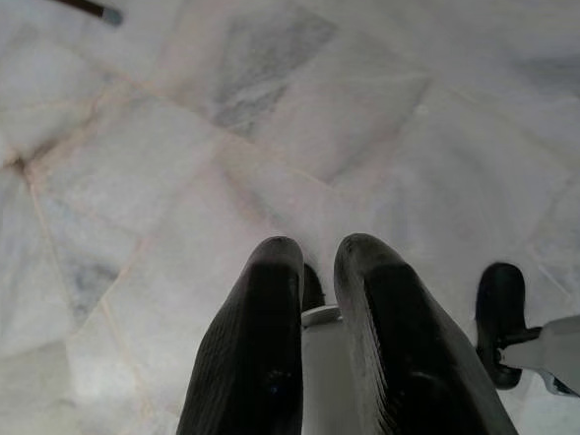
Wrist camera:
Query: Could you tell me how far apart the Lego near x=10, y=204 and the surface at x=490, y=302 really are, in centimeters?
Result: I can't find the Lego in this picture.
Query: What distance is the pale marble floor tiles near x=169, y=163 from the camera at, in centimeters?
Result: It's roughly 69.2 centimetres from the lens.
